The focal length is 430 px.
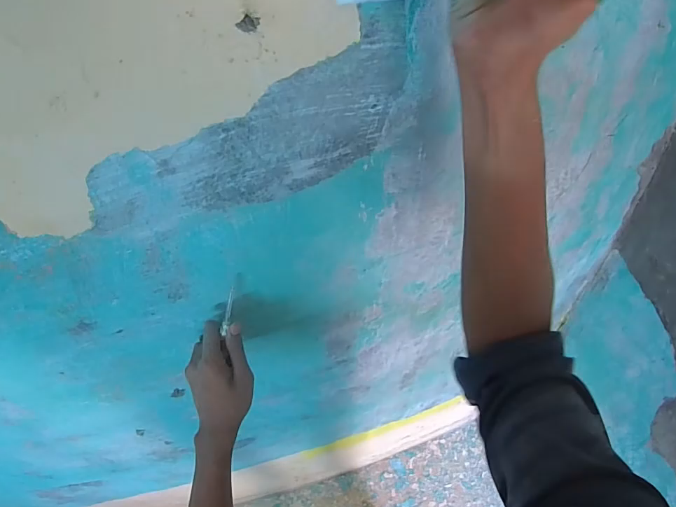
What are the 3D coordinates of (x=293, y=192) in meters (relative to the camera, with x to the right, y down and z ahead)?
(-0.041, -0.057, 0.402)

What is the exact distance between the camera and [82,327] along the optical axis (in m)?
0.431

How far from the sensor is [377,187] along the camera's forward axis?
43.9 cm

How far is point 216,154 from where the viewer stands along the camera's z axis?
0.334 m

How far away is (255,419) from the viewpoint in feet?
2.842

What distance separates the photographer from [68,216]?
1.016 feet

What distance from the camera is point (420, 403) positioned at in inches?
51.40

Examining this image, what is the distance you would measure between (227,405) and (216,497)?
110 millimetres

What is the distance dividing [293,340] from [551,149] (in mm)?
455

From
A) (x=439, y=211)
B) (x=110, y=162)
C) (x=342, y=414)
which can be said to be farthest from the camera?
(x=342, y=414)

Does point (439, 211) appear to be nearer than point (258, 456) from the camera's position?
Yes

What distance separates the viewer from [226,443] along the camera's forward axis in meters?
0.455

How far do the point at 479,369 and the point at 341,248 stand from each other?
21.4cm

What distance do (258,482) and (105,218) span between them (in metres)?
1.463

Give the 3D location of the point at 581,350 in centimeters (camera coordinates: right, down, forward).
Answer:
(75.1, 28.8, 114.2)

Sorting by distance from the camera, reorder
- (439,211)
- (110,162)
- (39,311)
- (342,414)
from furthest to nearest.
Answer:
(342,414) → (439,211) → (39,311) → (110,162)

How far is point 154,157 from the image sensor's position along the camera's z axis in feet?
1.022

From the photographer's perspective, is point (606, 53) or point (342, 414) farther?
point (342, 414)

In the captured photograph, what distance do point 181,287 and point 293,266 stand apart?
0.130 meters

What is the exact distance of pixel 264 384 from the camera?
29.14 inches

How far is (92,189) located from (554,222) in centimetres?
67.6

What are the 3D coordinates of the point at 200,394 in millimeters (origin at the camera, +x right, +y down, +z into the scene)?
(-156, 165, 464)

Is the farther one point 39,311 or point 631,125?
point 631,125
